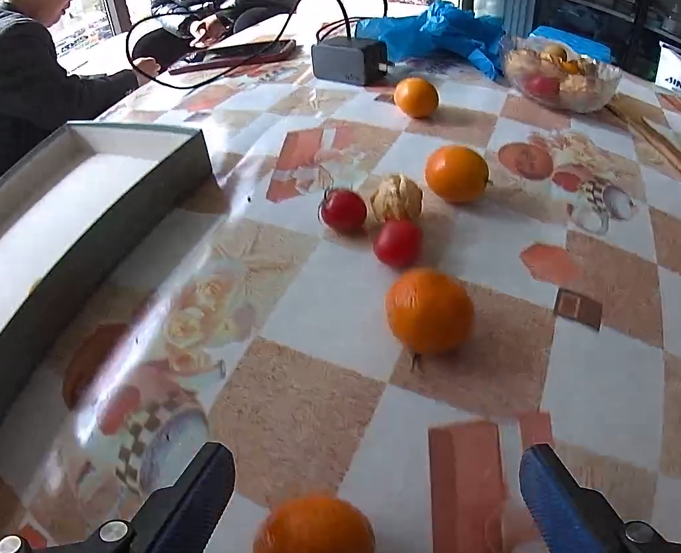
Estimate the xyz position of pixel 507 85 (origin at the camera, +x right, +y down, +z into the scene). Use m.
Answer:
(0.161, -0.199, 0.358)

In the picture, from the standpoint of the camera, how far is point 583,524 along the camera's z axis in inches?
2.38

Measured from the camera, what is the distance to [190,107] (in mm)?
369

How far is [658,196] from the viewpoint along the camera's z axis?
235mm

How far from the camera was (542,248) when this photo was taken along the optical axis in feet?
0.665

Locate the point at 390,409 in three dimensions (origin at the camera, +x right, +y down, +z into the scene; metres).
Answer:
(0.019, 0.051, 0.151)

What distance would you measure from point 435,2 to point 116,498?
1.733 feet

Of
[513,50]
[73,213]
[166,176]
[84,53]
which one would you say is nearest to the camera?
[166,176]

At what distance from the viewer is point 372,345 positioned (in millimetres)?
171

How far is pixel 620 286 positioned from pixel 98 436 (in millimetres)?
269

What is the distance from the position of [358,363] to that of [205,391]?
0.066 meters

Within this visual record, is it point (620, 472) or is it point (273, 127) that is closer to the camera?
point (620, 472)

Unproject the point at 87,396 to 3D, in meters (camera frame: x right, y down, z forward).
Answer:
(-0.124, 0.052, 0.164)

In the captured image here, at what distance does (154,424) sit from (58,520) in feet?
0.222

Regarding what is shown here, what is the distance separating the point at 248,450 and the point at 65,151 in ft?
1.184

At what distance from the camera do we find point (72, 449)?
0.146 metres

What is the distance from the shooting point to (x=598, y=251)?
199 millimetres

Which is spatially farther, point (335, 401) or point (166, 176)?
point (166, 176)

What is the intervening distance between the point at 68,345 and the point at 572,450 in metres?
0.249

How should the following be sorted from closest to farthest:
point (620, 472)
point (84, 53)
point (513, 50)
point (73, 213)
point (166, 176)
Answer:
point (620, 472) → point (166, 176) → point (73, 213) → point (513, 50) → point (84, 53)

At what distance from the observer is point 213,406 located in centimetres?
15.7

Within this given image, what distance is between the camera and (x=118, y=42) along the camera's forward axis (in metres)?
1.427

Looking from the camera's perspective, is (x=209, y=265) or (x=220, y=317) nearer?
(x=220, y=317)
